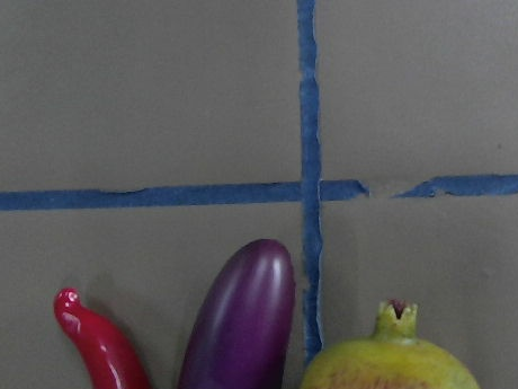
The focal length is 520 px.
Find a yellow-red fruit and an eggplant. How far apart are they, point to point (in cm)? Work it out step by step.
Yellow-red fruit: at (390, 381), depth ≈ 17.4 cm
Eggplant: at (234, 360), depth ≈ 20.8 cm
Offset across the image ≈ 5.9 cm
Depth offset = 20.8 - 17.4 = 3.4 cm
Distance = √(offset across the image² + depth offset²) = √(5.9² + 3.4²) = 6.8 cm
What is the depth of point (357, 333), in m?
0.241
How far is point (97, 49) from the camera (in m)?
0.285
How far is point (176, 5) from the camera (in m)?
0.285
